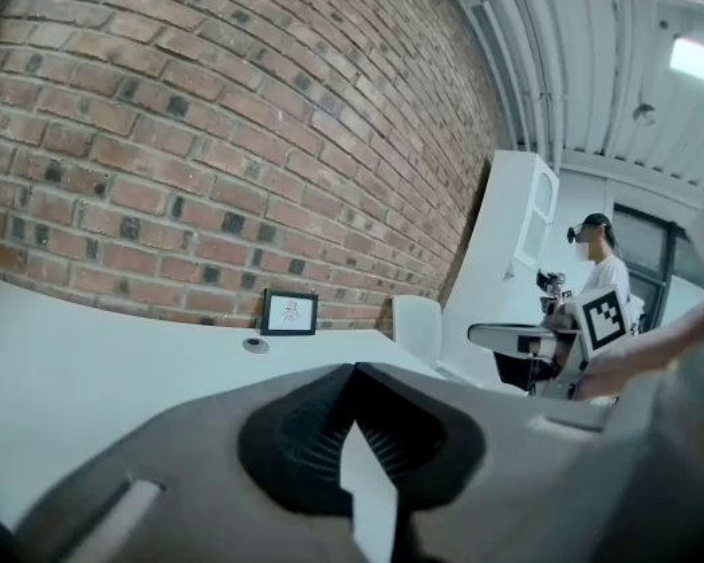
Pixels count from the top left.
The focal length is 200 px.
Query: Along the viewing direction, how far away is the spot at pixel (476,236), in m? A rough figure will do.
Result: 1.02 metres
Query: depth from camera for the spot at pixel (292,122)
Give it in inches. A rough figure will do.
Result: 14 inches
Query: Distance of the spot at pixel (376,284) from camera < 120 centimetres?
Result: yes
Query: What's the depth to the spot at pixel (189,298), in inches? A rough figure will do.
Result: 14 inches
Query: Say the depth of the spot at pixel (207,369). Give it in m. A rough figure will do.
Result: 0.29 metres
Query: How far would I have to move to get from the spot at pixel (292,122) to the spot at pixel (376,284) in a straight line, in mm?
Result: 567 millimetres
